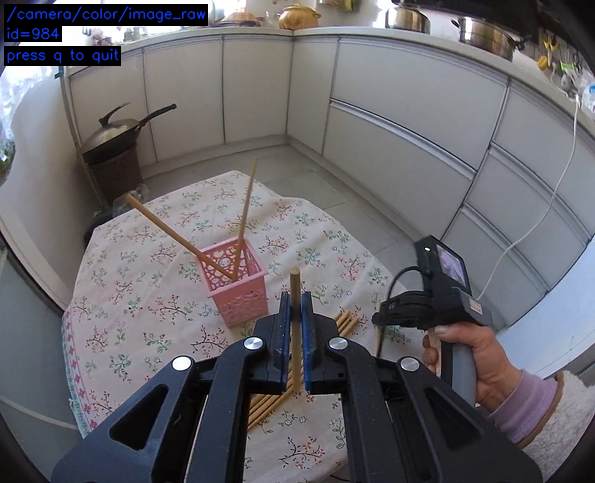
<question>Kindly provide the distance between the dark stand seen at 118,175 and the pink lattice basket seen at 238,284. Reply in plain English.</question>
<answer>Approximately 897 millimetres.</answer>
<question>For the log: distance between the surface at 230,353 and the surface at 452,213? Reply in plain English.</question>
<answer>Around 795 millimetres, point to point.</answer>
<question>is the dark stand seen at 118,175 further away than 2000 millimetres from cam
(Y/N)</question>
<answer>N</answer>
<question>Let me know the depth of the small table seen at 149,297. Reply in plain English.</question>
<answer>It's 327 millimetres away.</answer>
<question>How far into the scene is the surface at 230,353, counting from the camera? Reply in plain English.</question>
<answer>Somewhere near 72 millimetres.</answer>
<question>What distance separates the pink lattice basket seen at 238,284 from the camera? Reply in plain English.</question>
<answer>Roughly 254 millimetres.</answer>
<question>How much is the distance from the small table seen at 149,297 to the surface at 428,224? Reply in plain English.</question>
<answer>Roughly 860 millimetres in a straight line.</answer>
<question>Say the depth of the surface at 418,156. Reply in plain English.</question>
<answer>About 677 millimetres from the camera.</answer>
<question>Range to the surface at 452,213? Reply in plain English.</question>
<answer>Maybe 637 millimetres.</answer>
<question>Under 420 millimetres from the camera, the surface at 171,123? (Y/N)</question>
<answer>N</answer>
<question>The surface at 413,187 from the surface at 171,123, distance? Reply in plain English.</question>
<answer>Just about 1168 millimetres.</answer>
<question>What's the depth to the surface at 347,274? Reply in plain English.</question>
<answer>About 404 millimetres.</answer>
